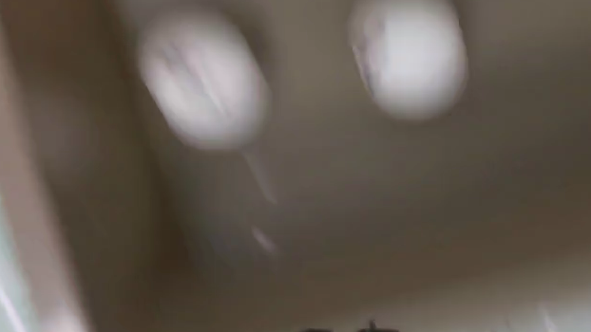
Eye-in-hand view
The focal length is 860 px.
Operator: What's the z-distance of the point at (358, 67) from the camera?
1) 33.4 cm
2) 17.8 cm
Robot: 1
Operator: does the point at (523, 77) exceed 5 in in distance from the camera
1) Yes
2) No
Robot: 1
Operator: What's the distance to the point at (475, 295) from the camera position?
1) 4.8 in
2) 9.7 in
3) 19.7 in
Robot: 2
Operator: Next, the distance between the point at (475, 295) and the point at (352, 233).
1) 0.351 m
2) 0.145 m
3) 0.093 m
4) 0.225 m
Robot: 3
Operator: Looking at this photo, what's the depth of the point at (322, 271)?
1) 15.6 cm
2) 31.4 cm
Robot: 2
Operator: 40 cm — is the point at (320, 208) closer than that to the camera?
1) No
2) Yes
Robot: 2
